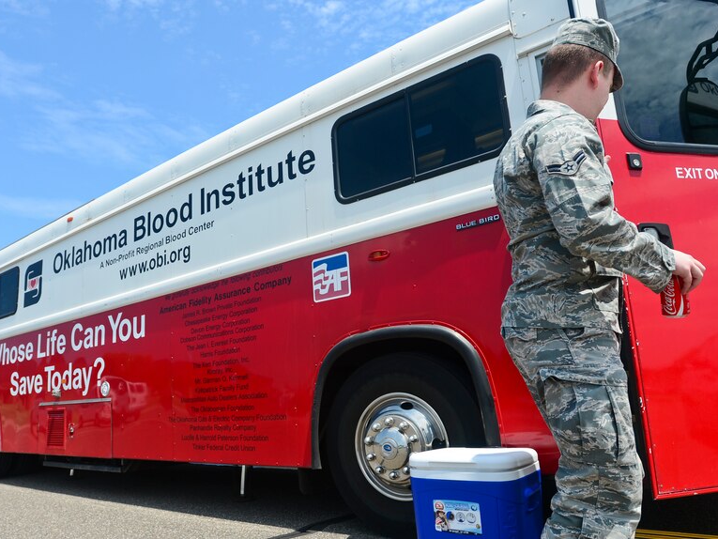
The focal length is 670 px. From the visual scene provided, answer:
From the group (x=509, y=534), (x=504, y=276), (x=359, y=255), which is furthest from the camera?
(x=359, y=255)

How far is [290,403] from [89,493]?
3.41 m

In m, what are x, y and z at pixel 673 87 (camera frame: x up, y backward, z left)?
(0.88, -3.32, -1.51)

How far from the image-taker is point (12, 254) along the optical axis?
26.3 ft

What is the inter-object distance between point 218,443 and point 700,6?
3957 mm

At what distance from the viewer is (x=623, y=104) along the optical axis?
127 inches

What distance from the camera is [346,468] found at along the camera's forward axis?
3938 millimetres

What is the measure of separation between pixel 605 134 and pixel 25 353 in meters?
6.59

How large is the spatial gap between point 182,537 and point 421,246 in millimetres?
2370

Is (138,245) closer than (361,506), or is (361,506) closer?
(361,506)

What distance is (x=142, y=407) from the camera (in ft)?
18.2

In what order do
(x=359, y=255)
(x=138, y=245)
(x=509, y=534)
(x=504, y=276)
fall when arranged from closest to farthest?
(x=509, y=534), (x=504, y=276), (x=359, y=255), (x=138, y=245)

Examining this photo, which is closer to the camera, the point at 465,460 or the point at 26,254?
the point at 465,460

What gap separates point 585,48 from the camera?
234 centimetres

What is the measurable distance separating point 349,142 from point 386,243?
0.78m

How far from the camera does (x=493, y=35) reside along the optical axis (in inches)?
142

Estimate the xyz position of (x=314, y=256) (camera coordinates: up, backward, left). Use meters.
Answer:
(0.08, -4.29, 0.29)

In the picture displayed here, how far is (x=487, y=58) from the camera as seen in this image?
363 cm

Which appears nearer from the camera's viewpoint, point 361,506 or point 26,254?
point 361,506

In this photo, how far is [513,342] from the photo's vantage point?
2.29 meters

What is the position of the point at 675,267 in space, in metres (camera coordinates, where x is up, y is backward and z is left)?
(0.01, -2.14, -0.98)

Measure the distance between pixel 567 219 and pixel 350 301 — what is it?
6.92 feet

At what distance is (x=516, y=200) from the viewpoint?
2306 millimetres
